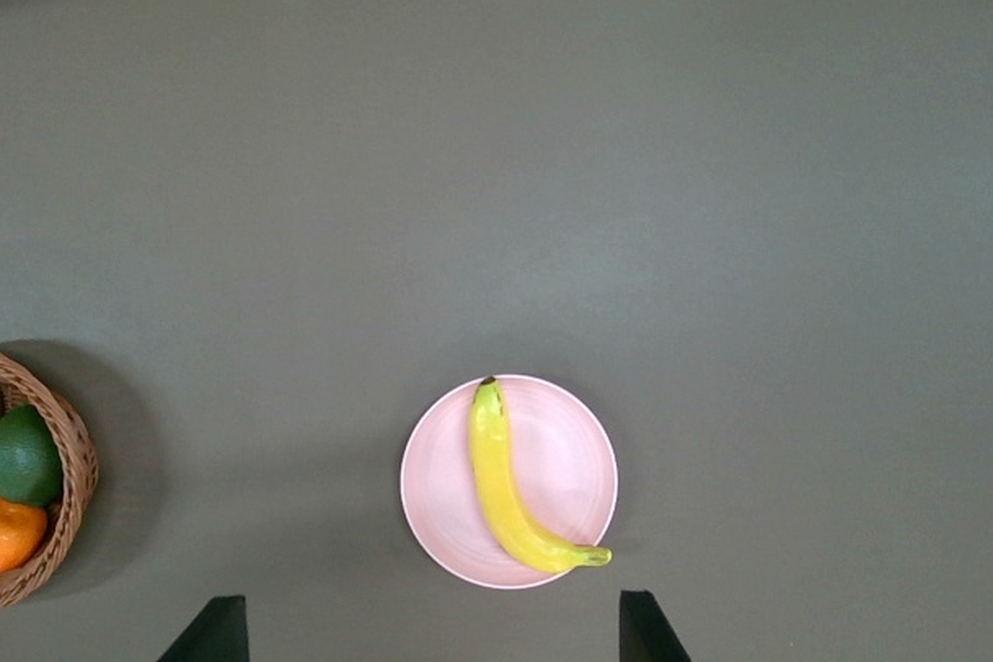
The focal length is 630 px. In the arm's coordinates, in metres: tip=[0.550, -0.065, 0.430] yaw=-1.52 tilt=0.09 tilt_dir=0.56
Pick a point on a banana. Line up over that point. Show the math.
Banana: at (542, 550)
Spot straight below the gripper: (479, 426)
Error right in the picture ≈ 0.055 m
Error up in the picture ≈ -0.112 m
Picture right, in the arm's axes = (cos(yaw), sin(yaw)) = (cos(-1.52), sin(-1.52)) = (0.051, -0.999)
Picture up, in the arm's axes = (-sin(yaw), cos(yaw)) = (0.999, 0.051)
Move = error right × picture right + error up × picture up = 0.055 × (0.051, -0.999) + (-0.112) × (0.999, 0.051) = (-0.109, -0.061) m
Target = tip + move = (0.550, -0.065) + (-0.109, -0.061) = (0.441, -0.126) m
Distance to move = √((-0.109)² + (-0.061)²) = 0.125 m
Lined up already (within 0.02 m)? 0.125 ≥ 0.02, so no
